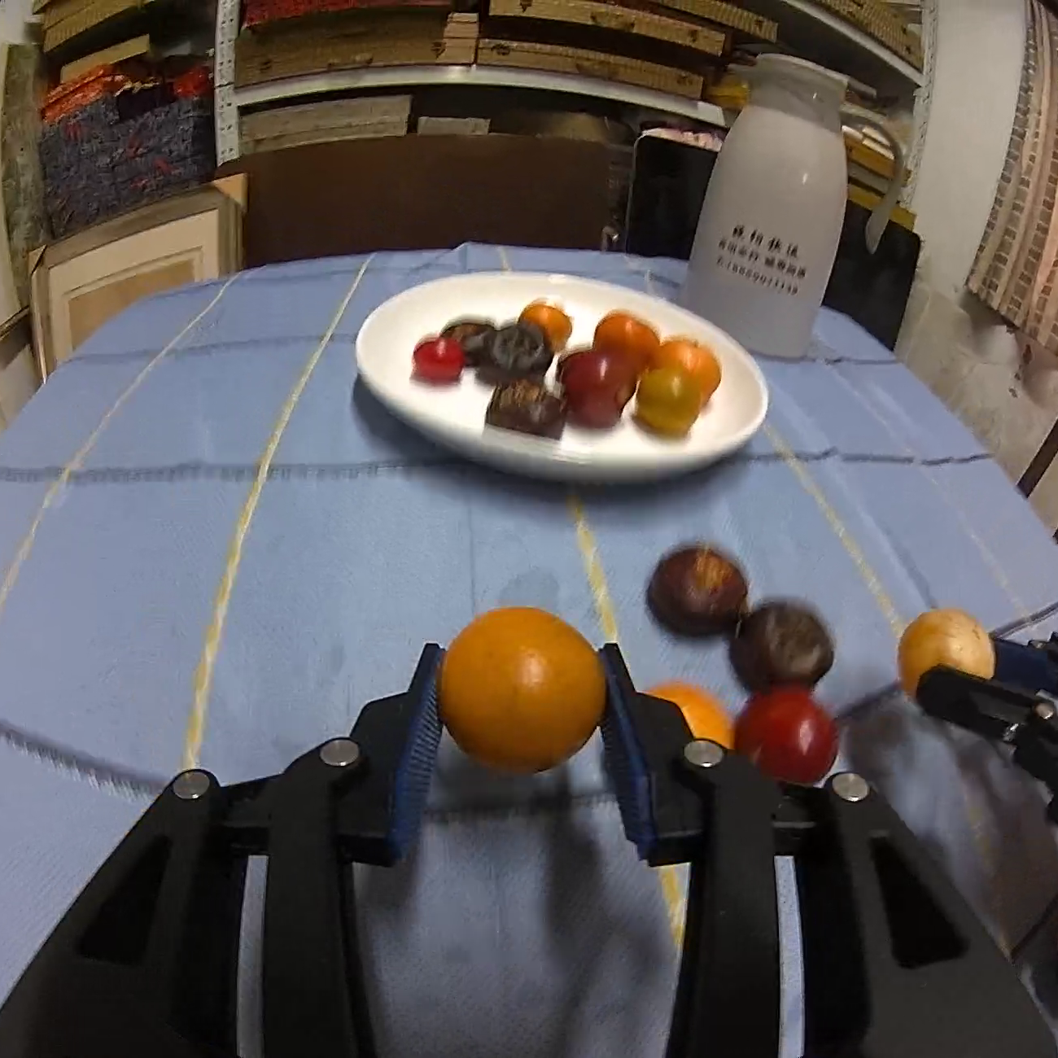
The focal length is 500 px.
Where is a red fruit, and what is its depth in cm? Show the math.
Location: (438, 358)
Edge pixels: (413, 360), (465, 360)
Span in the image = 465 − 413 = 52 px
Physical span ≈ 3.0 cm
Distance from the camera = focal length × physical span / span in the image = 500 × 3.0 / 52 = 28.8 cm
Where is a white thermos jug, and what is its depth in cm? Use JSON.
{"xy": [768, 233], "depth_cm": 32.8}
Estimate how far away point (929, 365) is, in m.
1.127
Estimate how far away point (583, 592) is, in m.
0.201
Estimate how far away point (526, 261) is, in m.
0.507
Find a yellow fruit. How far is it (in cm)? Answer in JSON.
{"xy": [519, 688], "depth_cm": 9.4}
